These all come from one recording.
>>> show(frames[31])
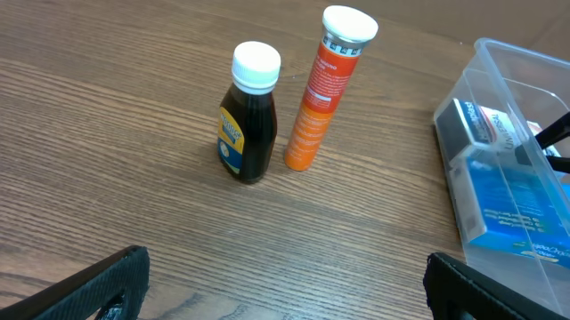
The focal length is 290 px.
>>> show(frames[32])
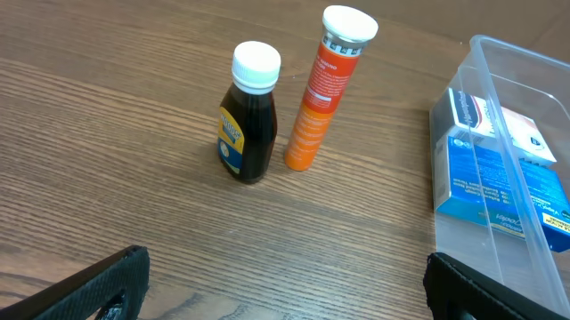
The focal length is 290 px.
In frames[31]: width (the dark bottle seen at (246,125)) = 4 cm.
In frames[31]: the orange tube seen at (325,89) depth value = 20 cm.
